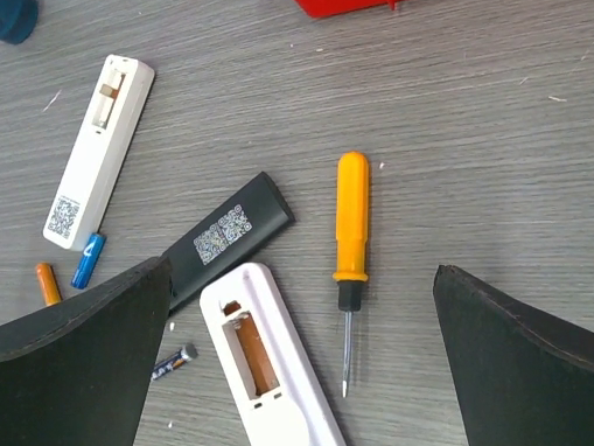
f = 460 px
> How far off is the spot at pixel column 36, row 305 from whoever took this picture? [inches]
14.5 in
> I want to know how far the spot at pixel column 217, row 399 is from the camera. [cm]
28.4 cm
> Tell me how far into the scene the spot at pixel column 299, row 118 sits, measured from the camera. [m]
0.290 m
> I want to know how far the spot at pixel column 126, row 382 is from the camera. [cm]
11.6 cm
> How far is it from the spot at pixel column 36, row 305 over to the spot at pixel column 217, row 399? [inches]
7.3 in
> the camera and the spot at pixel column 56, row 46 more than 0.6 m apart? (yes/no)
no
